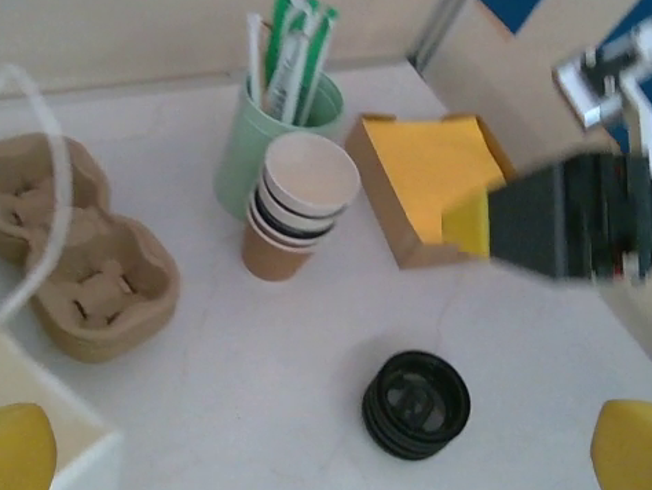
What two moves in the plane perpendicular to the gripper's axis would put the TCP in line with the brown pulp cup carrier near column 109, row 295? 181 millimetres left and 182 millimetres down.
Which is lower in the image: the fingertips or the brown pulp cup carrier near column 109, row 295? The fingertips.
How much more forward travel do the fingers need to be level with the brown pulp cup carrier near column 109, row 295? Approx. 326 millimetres.
